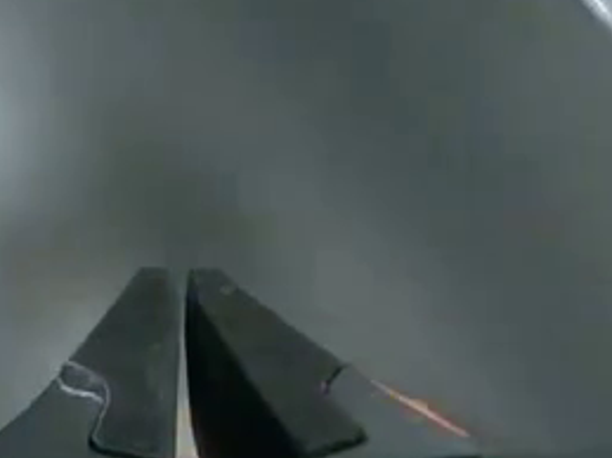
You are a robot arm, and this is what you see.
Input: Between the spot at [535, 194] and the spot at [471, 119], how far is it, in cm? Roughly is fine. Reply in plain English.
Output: Just about 4 cm.
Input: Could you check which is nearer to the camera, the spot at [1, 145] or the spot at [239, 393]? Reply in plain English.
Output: That would be the spot at [239, 393].
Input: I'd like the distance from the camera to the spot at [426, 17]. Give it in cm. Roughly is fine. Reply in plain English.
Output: 28 cm.
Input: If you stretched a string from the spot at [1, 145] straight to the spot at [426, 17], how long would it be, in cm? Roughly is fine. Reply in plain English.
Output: I get 16 cm.
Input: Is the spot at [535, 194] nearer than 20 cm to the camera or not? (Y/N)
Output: N.
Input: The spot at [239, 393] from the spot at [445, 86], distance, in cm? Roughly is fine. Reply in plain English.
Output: My estimate is 23 cm.
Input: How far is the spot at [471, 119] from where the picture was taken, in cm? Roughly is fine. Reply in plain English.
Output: The depth is 29 cm.
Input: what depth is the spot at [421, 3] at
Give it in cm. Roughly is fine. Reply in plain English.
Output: It's 28 cm away.
